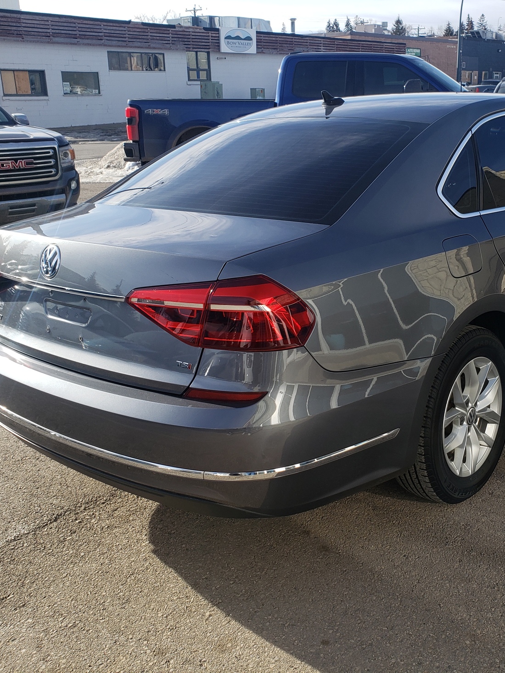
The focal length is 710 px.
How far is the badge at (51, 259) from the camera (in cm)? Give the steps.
Opposite edges: (52, 243), (48, 279)
Physical size ≈ 10.8 cm
Apparent size = √((52 - 48)² + (279 - 243)²) = 36 px
Depth = focal length × physical size / apparent size = 710 × 10.8 / 36 = 213.0 cm
